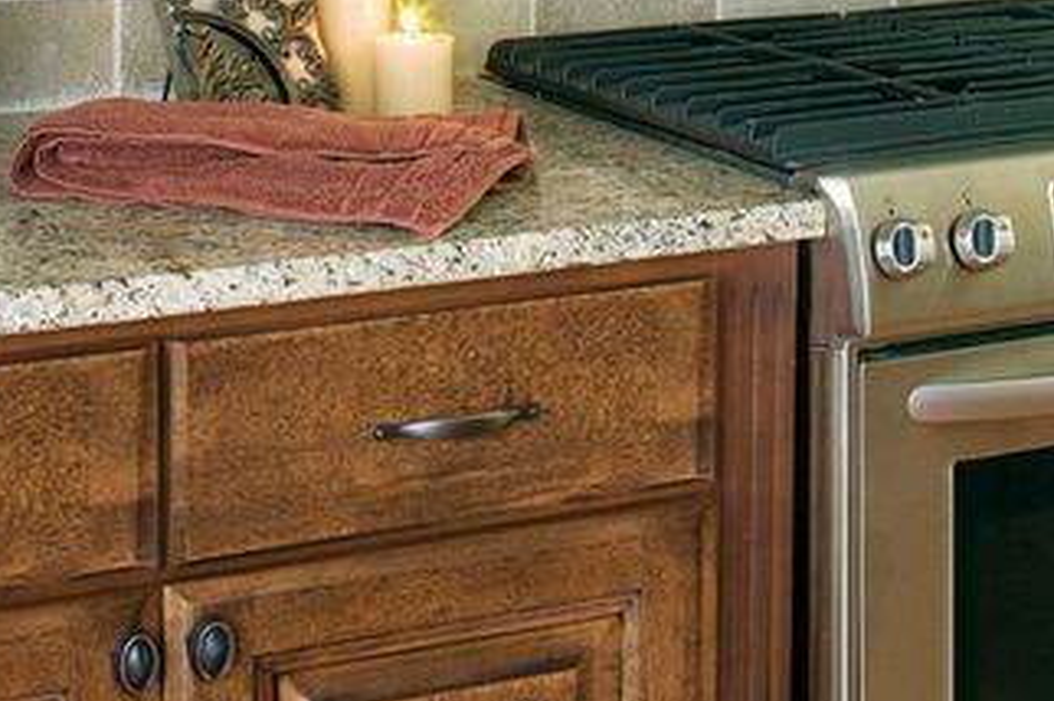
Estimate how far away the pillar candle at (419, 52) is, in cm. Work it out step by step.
Edges: (412, 2), (412, 118)
Real span ≈ 10.2 cm
Span in pixels = 118 - 2 = 116 px
Focal length ≈ 3080 px
Depth = focal length × real span / span in pixels = 3080 × 10.2 / 116 = 270.8 cm
